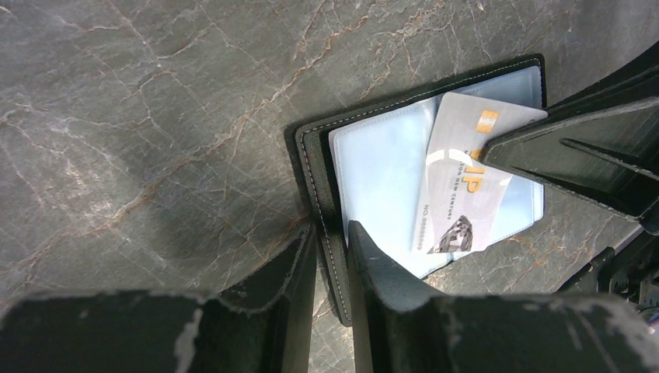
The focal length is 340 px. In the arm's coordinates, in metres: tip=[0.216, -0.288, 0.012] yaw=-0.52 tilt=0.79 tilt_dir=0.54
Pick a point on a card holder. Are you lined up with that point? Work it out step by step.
Card holder: at (308, 141)
Going straight down, the gripper lands at: (326, 227)
Gap right in the image ≈ -0.009 m
Gap up in the image ≈ 0.038 m
Image right, in the arm's axes = (cos(yaw), sin(yaw)) = (cos(-0.52), sin(-0.52)) = (0.868, -0.497)
Image up, in the arm's axes = (-sin(yaw), cos(yaw)) = (0.497, 0.868)
Move = gap right × image right + gap up × image up = -0.009 × (0.868, -0.497) + 0.038 × (0.497, 0.868) = (0.011, 0.037) m
Target = tip + move = (0.216, -0.288) + (0.011, 0.037) = (0.227, -0.251) m
Length of the move = √(0.011² + 0.037²) = 0.039 m
Lined up (within 0.02 m)? 0.039 ≥ 0.02, so no
